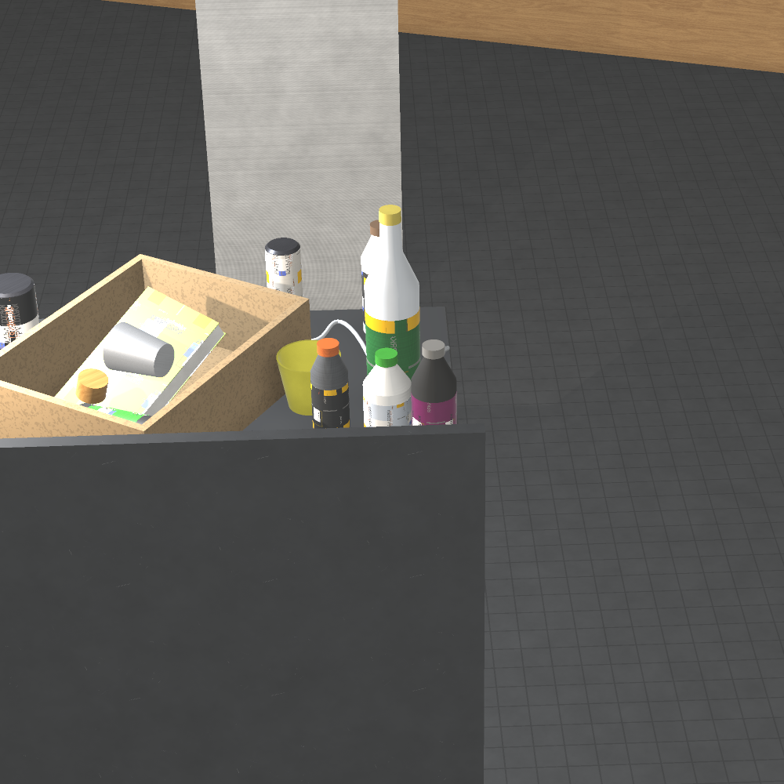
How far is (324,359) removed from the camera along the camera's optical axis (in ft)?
8.619

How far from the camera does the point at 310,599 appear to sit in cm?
236.8

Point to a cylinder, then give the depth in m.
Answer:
[92,386], 2.628 m

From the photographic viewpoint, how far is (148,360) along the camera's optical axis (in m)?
2.650

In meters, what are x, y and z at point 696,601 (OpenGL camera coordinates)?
(0.551, -0.380, -3.519)

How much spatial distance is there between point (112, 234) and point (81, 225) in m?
0.100

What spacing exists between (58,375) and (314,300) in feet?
5.561

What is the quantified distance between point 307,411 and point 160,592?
47.0cm

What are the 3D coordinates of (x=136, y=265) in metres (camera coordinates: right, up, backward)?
(-0.381, 0.189, -2.900)

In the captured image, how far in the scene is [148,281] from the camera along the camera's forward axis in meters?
2.922

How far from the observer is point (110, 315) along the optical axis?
113.05 inches

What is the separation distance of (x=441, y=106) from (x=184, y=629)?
3.295m

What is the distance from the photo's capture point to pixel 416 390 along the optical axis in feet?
8.436

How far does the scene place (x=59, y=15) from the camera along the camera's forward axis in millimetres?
6151

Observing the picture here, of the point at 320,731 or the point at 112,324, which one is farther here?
the point at 112,324

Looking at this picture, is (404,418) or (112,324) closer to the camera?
(404,418)

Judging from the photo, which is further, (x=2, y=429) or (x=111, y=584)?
(x=2, y=429)

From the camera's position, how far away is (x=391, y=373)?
2585mm
